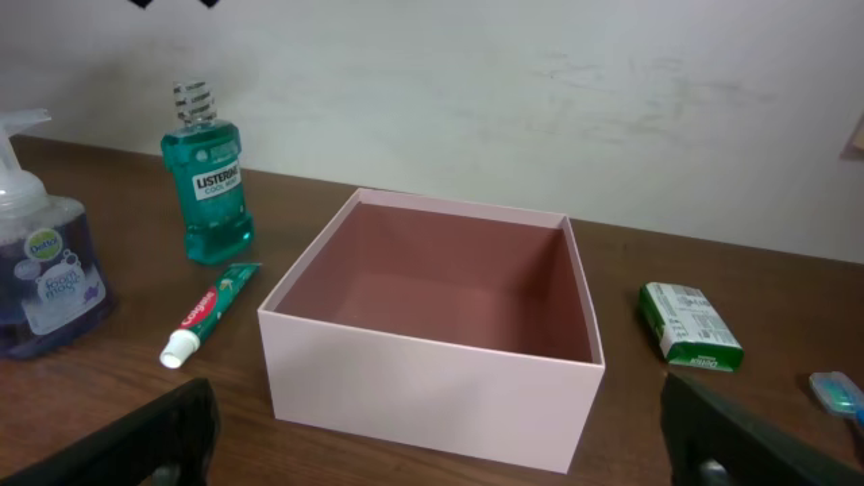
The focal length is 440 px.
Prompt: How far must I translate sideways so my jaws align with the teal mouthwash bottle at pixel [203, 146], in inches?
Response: left 8

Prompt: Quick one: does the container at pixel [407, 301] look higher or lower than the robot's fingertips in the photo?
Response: higher

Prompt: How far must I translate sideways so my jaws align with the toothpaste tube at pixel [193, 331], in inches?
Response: left 7

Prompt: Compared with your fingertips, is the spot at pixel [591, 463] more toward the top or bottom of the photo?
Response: bottom

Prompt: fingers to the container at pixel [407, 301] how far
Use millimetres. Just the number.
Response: 321

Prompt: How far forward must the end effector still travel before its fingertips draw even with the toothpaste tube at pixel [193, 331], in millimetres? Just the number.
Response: 203

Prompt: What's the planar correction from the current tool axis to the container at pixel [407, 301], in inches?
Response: left 1, down 6

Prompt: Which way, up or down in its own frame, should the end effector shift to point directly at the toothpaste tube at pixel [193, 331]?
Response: down

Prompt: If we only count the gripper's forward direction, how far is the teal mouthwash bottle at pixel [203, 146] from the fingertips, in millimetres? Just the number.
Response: 328

